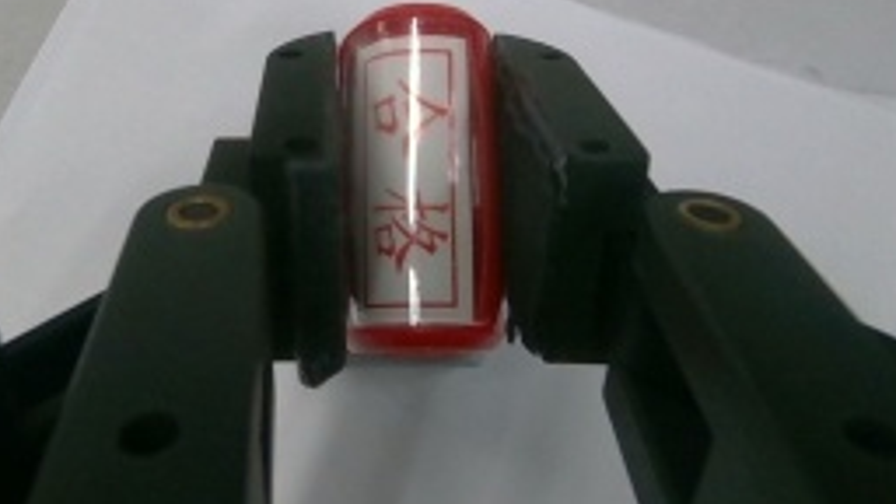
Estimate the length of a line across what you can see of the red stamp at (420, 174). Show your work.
True span ≈ 4.8 cm
Endpoints: (416, 4), (426, 354)
Span in the image = √((426 - 416)² + (354 - 4)²) = 350 px
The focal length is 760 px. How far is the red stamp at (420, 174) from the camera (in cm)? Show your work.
Distance = focal length · true span / span in the image = 760 · 4.8 / 350 = 10.4 cm
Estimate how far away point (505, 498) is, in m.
0.120
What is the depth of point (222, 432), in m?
0.054
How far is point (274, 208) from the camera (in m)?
0.085
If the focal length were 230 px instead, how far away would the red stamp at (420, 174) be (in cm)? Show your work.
Distance = focal length · true span / span in the image = 230 · 4.8 / 350 = 3.2 cm
